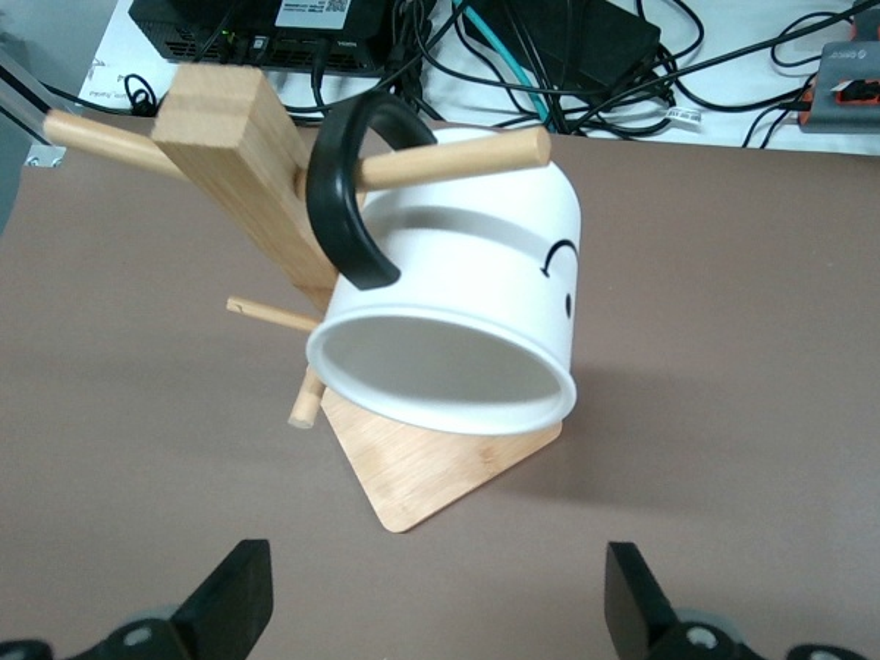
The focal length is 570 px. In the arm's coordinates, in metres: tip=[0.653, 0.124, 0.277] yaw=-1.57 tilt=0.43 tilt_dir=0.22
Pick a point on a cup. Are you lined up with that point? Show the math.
Cup: pixel (477, 351)
Where the gripper would land: (500, 561)
Offset right in the picture ≈ 0.009 m, ignoring height (the point only appears left of the landing spot because of the viewpoint)
Offset up in the picture ≈ 0.080 m
Picture right, in the arm's axes = (cos(yaw), sin(yaw)) = (cos(-1.57), sin(-1.57)) = (0.001, -1.000)
Picture up, in the arm's axes = (-sin(yaw), cos(yaw)) = (1.000, 0.001)
Move = offset right × picture right + offset up × picture up = 0.009 × (0.001, -1.000) + 0.080 × (1.000, 0.001) = (0.080, -0.009) m
New position = tip + move = (0.653, 0.124) + (0.080, -0.009) = (0.733, 0.115) m
Distance to move = √(0.080² + (-0.009)²) = 0.081 m
Lined up (within 0.02 m)? 0.081 ≥ 0.02, so no
